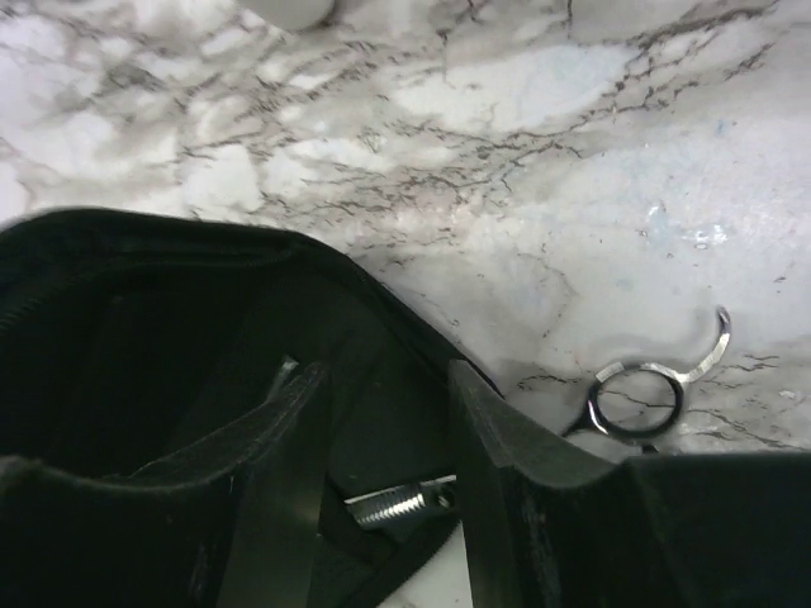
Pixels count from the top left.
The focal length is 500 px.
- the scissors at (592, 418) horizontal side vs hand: right
